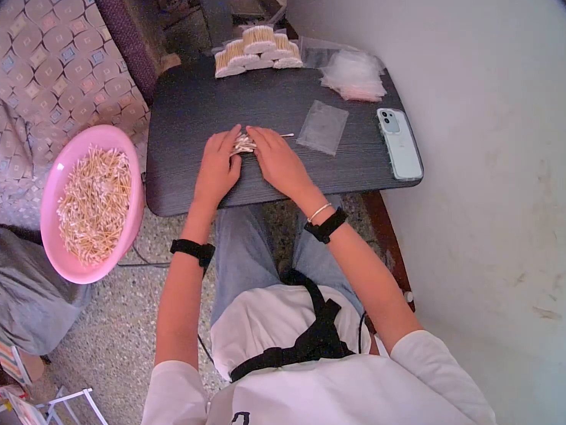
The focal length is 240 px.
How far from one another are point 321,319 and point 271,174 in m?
0.266

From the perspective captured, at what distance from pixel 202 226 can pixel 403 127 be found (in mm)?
455

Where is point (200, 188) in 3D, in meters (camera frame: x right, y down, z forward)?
(-0.138, -0.041, 0.374)

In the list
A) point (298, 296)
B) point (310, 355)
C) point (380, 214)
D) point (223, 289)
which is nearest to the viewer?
point (310, 355)

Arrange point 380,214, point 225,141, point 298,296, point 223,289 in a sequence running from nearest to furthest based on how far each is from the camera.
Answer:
1. point 225,141
2. point 298,296
3. point 223,289
4. point 380,214

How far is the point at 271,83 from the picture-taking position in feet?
1.506

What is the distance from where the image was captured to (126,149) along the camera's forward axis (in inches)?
14.95

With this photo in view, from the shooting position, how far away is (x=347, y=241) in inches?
13.58

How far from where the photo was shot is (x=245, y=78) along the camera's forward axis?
0.464 metres

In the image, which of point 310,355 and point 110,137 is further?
point 110,137

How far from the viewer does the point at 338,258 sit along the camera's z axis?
0.355 m

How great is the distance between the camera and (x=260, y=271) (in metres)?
0.524

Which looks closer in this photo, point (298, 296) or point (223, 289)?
point (298, 296)

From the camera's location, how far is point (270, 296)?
43.8cm

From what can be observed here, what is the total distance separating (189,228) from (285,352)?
0.262 metres

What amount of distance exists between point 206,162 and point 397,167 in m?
0.365

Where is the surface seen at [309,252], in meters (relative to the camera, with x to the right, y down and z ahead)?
(0.066, 0.099, 0.569)

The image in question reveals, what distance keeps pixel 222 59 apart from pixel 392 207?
66.7cm

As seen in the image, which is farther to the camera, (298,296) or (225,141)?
(298,296)

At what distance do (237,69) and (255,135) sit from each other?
18.1cm

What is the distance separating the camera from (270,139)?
39.8cm

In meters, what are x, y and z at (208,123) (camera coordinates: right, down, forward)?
(-0.152, -0.184, 0.439)

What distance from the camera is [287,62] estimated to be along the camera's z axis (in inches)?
17.37
